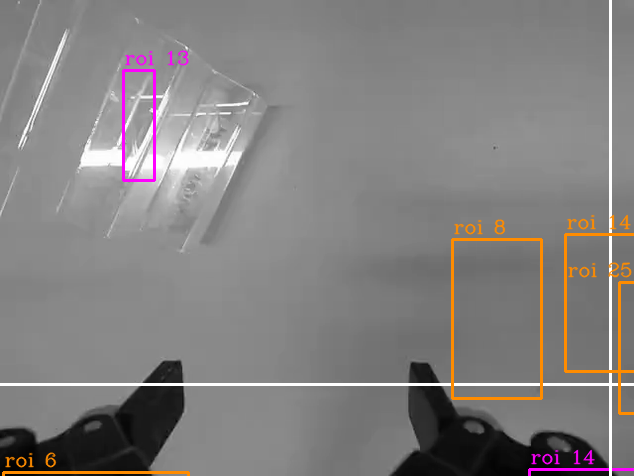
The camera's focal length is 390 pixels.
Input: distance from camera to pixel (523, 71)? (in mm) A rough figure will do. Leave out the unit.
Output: 544
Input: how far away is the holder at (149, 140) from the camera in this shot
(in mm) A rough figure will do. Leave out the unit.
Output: 509
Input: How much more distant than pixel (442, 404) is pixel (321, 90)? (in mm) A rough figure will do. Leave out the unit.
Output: 446
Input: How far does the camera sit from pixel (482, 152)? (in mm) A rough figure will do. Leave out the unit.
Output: 563
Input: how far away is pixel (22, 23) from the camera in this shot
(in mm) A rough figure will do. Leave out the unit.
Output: 551
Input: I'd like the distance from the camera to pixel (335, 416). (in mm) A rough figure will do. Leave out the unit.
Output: 638
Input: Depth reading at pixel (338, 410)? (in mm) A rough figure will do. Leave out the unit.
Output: 636
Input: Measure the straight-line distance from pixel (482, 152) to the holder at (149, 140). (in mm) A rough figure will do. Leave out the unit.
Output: 471
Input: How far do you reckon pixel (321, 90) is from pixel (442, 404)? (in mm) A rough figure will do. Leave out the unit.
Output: 521
